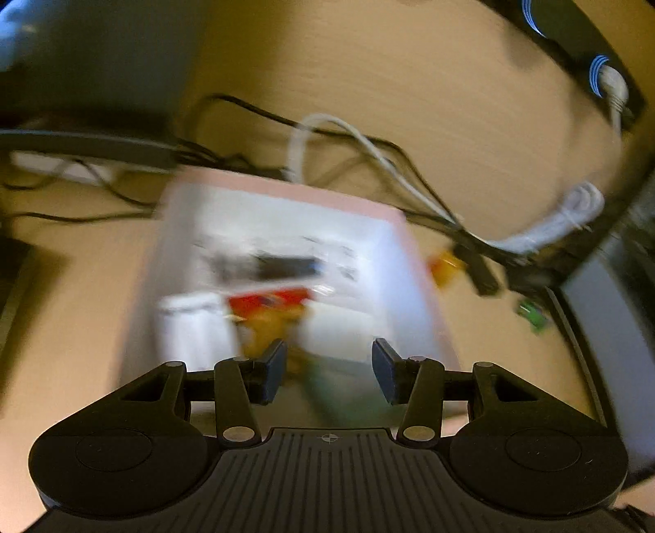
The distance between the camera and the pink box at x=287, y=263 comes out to 23.8 centimeters.
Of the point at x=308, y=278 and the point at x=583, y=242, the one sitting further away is the point at x=583, y=242.
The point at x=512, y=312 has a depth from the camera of 35.7 centimeters.
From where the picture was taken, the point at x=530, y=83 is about 25.6 centimeters away.
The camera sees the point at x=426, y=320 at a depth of 22.0 centimeters.
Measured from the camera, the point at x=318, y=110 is 29.0 centimeters away.
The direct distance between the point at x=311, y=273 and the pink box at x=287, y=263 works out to 2.3 centimeters.
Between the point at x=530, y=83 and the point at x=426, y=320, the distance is 31.3 centimeters.
